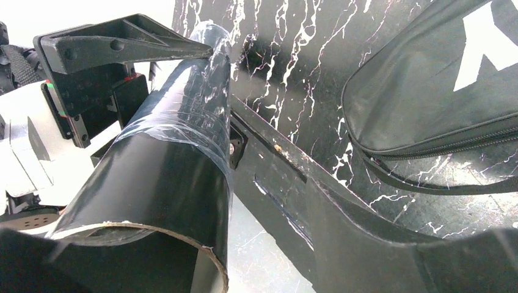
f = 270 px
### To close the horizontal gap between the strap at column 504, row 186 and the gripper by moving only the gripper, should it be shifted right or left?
Right.

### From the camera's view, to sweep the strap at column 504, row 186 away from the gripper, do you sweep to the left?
No.

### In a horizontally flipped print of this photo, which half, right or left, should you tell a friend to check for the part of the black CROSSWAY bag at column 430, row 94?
Left.

